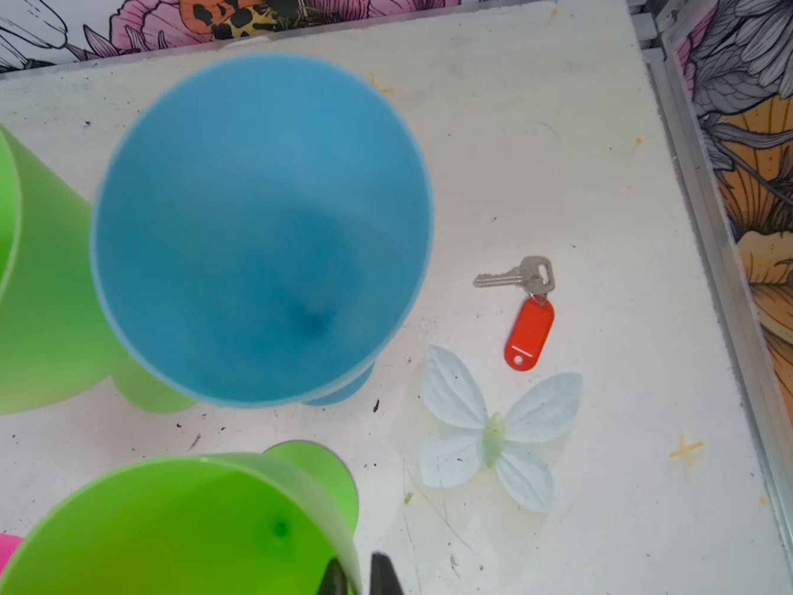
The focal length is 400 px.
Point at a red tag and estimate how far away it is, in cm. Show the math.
Position in the image: (537, 316)
Opposite edges: (515, 369), (544, 297)
Apparent size = √((544 − 515)² + (369 − 297)²) = 78 px
True size ≈ 4.9 cm
Depth = focal length × true size ÷ apparent size = 400 × 4.9 ÷ 78 = 25.1 cm
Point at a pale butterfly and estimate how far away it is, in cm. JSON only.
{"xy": [485, 439], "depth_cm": 25.2}
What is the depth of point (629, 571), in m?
0.24
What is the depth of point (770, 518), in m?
0.25
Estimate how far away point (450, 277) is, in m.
0.27
